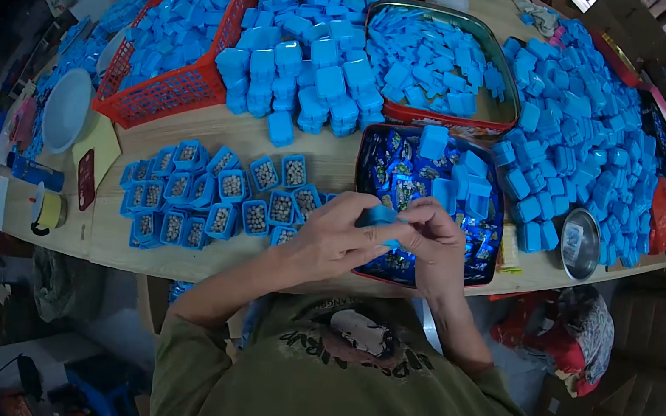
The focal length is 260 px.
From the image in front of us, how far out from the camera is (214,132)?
48.0 centimetres

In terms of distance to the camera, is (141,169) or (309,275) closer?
(309,275)

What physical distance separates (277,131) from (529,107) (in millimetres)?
494

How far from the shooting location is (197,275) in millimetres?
419

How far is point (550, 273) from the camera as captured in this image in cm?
41.4

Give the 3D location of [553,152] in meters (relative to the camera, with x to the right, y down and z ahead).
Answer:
(0.498, -0.142, 0.429)

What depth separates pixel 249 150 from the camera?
1.558ft

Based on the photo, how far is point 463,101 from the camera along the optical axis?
1.540 feet

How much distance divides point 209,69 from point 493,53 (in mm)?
651

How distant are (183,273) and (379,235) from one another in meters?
0.384

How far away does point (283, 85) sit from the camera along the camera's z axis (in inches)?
15.95

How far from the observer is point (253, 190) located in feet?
1.484

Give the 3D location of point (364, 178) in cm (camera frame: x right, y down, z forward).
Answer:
(5.2, -4.9, 42.2)

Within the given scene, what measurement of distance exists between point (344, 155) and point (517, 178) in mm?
341

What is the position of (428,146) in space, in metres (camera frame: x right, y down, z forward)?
(0.157, -0.104, 0.405)

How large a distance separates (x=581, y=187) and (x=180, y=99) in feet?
3.073

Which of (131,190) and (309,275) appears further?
(131,190)

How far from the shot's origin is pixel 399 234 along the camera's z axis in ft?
0.834

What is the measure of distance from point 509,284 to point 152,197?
0.701 metres

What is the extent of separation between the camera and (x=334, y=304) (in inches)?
15.13
